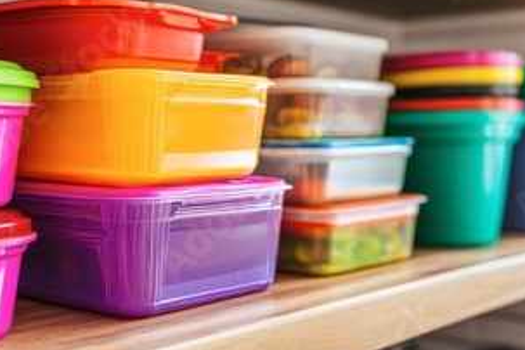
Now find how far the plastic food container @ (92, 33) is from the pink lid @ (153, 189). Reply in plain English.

The distance is about 11.5cm.

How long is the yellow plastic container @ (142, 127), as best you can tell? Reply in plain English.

It comes to about 16.4cm.

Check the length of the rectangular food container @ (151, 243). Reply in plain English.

Approximately 17.0cm.

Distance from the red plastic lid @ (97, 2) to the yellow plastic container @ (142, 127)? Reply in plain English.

roughly 8.9cm

